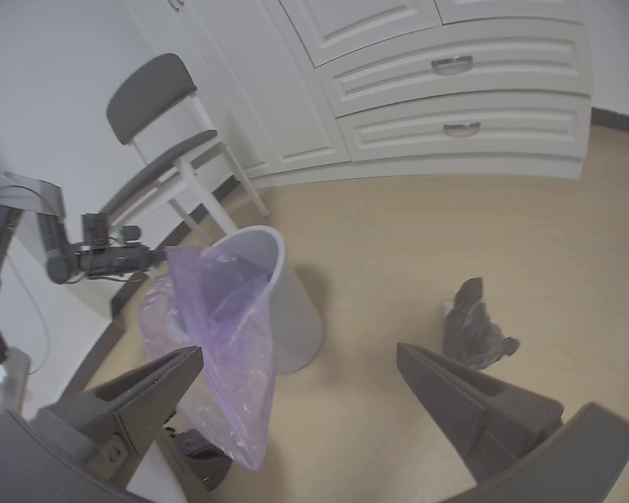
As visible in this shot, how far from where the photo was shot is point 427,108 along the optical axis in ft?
1.63

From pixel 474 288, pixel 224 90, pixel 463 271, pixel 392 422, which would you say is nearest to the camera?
pixel 474 288

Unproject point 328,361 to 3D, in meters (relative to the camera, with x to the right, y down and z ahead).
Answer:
(0.031, 0.220, 0.399)

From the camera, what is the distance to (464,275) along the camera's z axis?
399mm

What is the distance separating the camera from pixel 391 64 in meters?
0.44

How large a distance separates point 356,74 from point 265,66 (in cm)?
34.3

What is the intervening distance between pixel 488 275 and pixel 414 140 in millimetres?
462

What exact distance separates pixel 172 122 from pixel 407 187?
118.5 cm

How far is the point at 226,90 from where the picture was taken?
73.5 centimetres

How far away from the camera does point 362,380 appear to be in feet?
1.15

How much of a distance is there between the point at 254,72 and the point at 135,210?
0.65 m

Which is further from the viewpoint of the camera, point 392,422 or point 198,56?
point 198,56

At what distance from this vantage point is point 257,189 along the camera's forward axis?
1.22 metres

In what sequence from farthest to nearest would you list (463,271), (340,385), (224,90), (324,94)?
(224,90) → (324,94) → (463,271) → (340,385)

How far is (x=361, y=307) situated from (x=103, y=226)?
552 mm

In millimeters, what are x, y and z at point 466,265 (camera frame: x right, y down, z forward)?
(331, 32, 412)

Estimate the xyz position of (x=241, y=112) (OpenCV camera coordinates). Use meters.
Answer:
(-0.318, -0.626, 0.809)

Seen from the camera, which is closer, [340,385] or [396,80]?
[340,385]

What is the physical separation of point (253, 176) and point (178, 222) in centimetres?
56.9

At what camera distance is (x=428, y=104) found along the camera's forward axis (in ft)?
1.60

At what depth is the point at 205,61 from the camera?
0.64 meters

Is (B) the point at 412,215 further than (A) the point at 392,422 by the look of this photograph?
Yes

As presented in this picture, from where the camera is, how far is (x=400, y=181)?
2.349 ft
